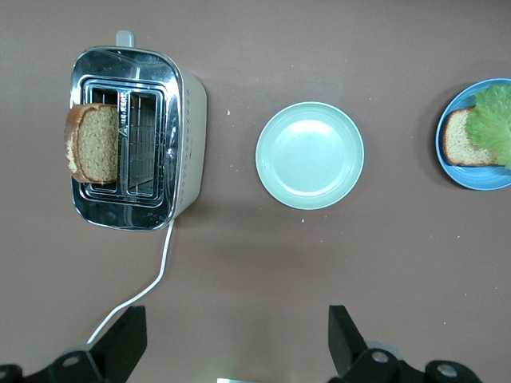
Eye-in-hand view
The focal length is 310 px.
### How far is the toaster from the closed-fingertip point along each camera axis (x forward, y left, z up)? Report x, y, z in meters, measured from the fingertips.
(0.241, 0.121, 0.188)

### What are the components, in meters, of the vector that starts at the fingertips and ends at the slice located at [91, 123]? Use camera axes x forward, y left, z up.
(0.224, 0.200, 0.153)

